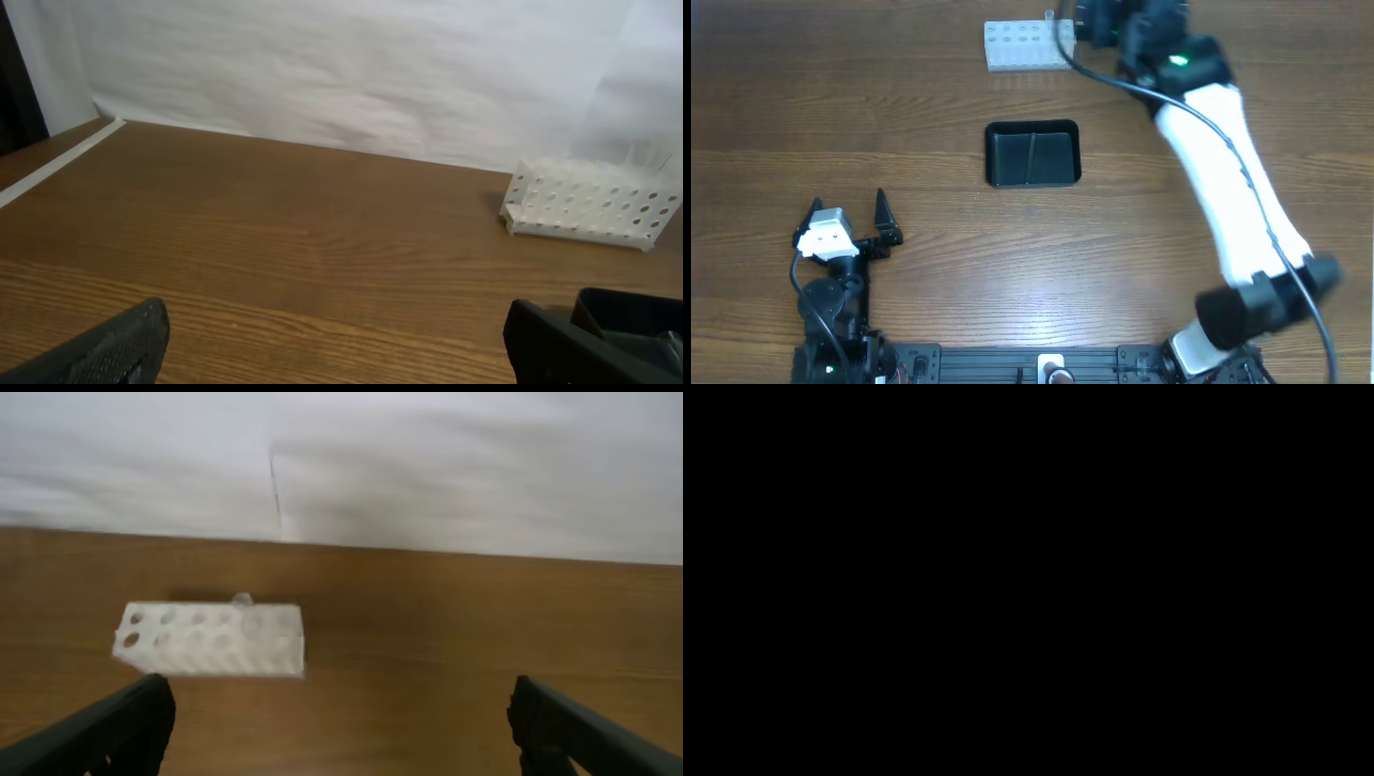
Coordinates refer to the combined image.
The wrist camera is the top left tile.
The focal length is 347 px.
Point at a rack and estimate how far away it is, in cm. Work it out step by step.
Position in the image: (586, 198)
Opposite edges: (586, 240), (597, 161)
Apparent size = sqrt((597 - 586)^2 + (240 - 161)^2) = 80 px
Real size: about 10.3 cm
Depth = focal length * real size / apparent size = 347 * 10.3 / 80 = 44.7 cm
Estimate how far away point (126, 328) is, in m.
0.082
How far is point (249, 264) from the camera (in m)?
0.364
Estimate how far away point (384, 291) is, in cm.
34.6
